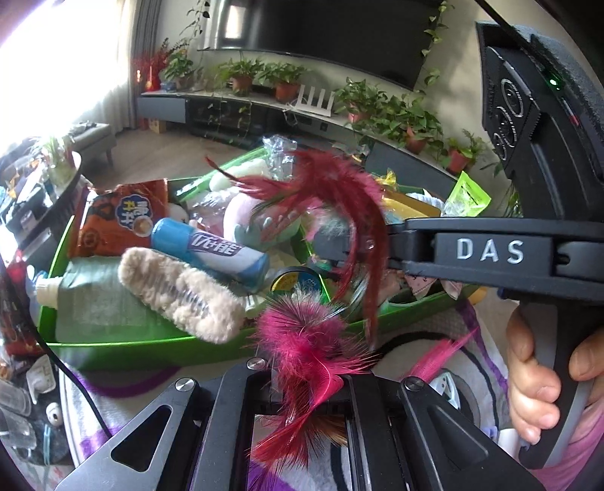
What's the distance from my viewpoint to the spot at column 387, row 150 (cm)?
112
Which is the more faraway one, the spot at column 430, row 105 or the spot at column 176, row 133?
spot at column 176, row 133
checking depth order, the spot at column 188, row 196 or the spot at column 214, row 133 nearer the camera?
spot at column 188, row 196
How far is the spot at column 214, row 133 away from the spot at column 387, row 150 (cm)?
119
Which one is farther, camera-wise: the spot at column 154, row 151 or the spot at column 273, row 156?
spot at column 154, row 151
